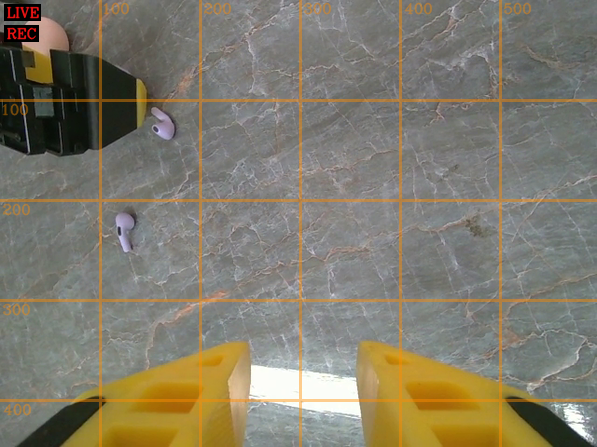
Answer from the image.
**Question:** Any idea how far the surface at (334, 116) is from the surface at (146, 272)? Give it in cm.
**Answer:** 19.7 centimetres

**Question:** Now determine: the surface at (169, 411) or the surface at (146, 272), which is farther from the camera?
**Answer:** the surface at (146, 272)

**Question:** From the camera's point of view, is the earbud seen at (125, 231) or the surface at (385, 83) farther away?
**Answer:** the earbud seen at (125, 231)

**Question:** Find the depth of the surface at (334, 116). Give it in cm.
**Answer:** 24.2 centimetres

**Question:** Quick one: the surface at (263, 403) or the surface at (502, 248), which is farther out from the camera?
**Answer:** the surface at (263, 403)

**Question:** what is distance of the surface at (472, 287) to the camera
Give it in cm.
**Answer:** 21.1 centimetres

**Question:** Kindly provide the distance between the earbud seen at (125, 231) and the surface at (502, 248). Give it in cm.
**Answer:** 27.4 centimetres

